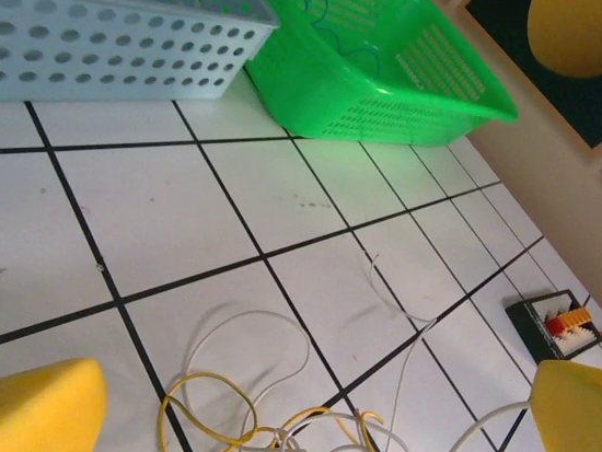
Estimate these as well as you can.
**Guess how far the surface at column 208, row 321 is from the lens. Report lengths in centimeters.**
24 cm

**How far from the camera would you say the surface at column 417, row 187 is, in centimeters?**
48 cm

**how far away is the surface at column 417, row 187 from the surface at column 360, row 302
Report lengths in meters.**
0.20 m

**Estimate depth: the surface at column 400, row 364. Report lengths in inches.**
12 in

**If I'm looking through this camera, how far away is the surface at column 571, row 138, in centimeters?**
64 cm

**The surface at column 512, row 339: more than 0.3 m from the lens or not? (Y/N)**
Y

